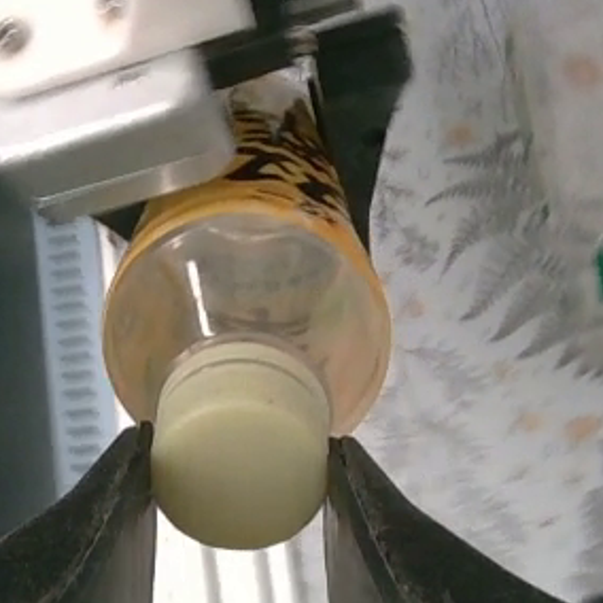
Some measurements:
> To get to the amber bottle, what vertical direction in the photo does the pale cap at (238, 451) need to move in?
up
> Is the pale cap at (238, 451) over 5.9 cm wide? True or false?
false
